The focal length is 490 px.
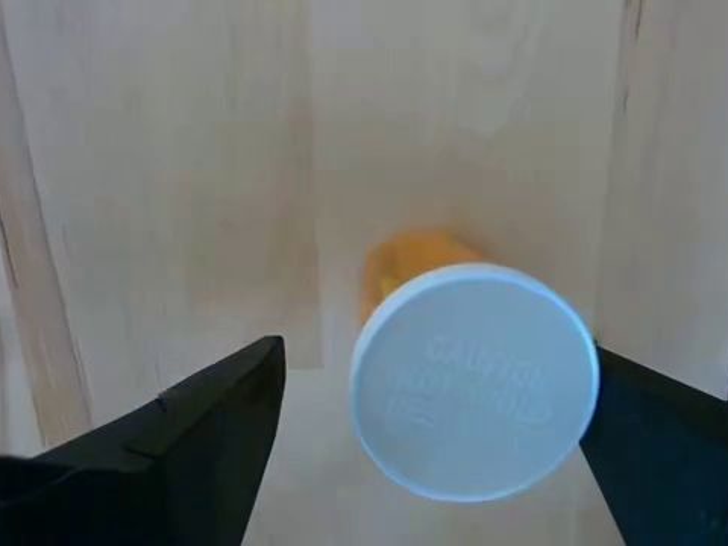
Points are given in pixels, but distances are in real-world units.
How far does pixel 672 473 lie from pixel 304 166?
0.385ft

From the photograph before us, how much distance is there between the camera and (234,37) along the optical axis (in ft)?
0.45

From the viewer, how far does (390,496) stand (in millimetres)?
177

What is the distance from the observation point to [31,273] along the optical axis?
0.491ft

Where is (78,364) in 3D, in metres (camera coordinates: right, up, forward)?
(-0.090, -0.029, 0.157)

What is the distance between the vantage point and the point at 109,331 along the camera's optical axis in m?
0.16

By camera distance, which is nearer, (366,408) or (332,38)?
(366,408)

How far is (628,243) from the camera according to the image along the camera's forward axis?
159 millimetres

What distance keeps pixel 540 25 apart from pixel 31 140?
149 millimetres

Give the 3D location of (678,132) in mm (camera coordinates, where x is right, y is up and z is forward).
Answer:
(100, 45, 151)

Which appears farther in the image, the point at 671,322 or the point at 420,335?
the point at 671,322

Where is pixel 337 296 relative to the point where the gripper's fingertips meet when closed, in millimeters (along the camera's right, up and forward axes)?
(-24, 12, 49)

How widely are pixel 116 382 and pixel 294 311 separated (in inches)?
2.43

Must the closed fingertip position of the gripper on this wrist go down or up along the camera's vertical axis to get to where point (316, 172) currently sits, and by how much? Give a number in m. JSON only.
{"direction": "up", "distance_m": 0.050}

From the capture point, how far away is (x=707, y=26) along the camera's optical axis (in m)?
0.14

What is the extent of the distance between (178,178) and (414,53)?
0.254 ft

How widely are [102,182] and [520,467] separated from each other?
0.13 metres

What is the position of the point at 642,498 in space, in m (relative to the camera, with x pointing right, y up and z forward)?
(0.045, -0.037, 0.077)

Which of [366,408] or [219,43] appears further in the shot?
[219,43]

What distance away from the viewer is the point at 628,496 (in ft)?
0.26

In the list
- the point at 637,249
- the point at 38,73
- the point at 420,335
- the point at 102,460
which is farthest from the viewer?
the point at 637,249

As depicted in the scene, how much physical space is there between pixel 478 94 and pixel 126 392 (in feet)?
0.47

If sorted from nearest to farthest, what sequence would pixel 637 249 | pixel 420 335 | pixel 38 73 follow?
pixel 420 335 < pixel 38 73 < pixel 637 249

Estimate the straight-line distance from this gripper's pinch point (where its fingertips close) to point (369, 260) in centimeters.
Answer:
5.4

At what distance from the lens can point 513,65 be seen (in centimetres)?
14.3

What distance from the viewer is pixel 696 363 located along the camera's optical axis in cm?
17.2

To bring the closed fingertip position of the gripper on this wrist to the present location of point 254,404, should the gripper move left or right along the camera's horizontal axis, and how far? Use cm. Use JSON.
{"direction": "left", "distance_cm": 3.5}
